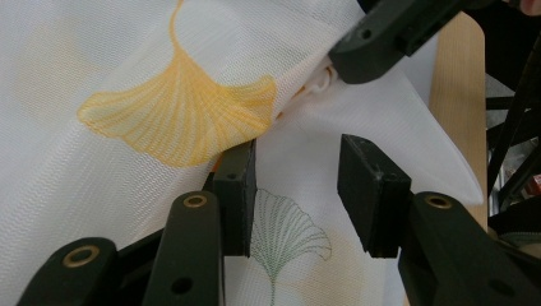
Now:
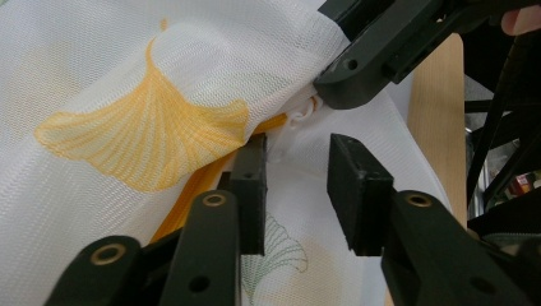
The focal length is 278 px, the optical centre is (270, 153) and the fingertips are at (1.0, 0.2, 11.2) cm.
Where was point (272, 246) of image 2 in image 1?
[297, 233]
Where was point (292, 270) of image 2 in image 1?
[316, 258]
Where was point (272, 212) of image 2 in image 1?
[294, 198]
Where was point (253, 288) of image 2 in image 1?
[276, 273]
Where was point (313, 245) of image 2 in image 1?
[337, 234]
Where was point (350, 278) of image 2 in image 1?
[373, 268]
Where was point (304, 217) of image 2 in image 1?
[328, 205]
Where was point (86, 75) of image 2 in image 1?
[110, 53]
